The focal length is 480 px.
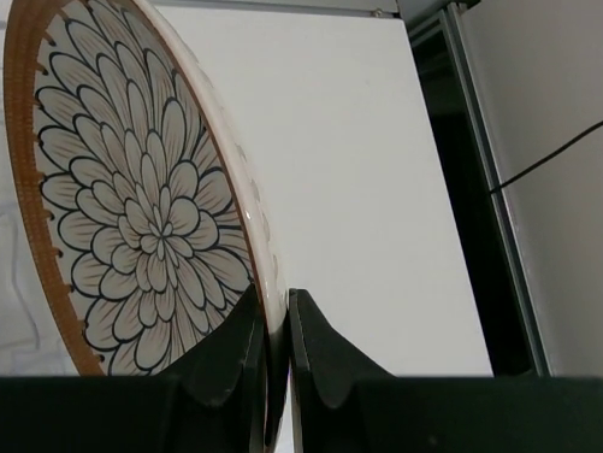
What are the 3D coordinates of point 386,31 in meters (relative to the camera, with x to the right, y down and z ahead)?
(0.103, -0.235, 0.576)

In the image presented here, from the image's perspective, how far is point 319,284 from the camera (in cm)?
46.4

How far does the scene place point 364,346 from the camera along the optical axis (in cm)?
48.1

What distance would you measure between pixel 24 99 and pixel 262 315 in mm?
173

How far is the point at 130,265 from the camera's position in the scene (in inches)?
8.69

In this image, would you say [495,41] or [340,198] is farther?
[495,41]

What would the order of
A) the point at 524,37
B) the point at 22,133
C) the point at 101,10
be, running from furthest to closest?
the point at 524,37
the point at 22,133
the point at 101,10

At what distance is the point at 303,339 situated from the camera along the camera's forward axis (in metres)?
0.097

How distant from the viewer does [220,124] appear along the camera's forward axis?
11.1 cm

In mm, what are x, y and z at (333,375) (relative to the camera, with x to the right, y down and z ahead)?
(5, 25, 79)

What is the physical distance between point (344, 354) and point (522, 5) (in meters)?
0.748

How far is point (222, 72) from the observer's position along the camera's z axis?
444mm

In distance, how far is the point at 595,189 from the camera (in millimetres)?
656

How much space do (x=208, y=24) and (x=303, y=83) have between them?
0.112 meters

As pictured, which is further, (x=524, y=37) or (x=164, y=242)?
(x=524, y=37)

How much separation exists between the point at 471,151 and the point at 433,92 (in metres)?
0.123

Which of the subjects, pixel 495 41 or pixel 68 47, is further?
pixel 495 41

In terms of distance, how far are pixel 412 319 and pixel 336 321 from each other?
10.2 centimetres

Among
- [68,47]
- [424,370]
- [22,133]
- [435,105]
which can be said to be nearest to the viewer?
[68,47]

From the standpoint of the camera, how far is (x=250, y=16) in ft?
1.551

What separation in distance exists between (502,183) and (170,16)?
549mm

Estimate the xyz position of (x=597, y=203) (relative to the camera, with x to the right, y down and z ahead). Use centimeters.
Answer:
(40.3, -3.2, 65.6)

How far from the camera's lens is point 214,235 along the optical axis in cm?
17.4
